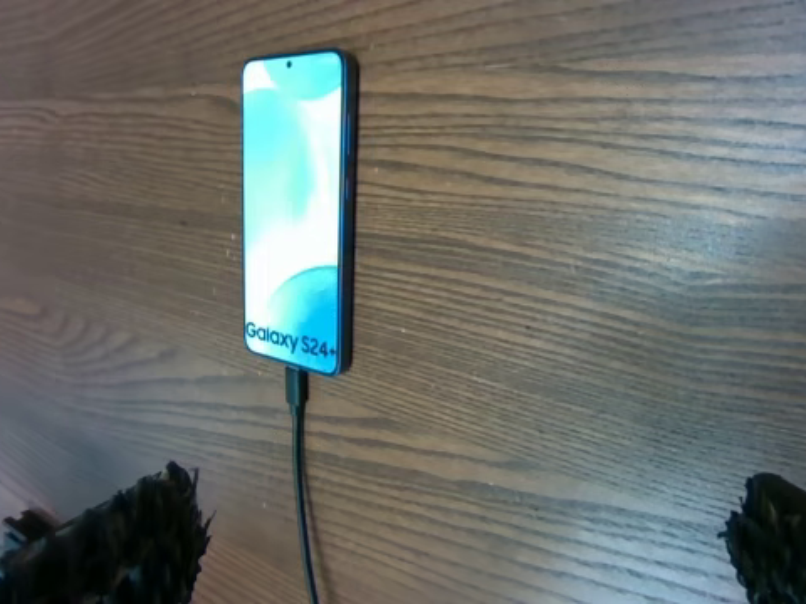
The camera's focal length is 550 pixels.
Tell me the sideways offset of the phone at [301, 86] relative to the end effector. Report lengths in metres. 0.087 meters to the left
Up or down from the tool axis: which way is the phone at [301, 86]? up
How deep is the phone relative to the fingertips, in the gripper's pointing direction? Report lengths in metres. approx. 0.208 meters
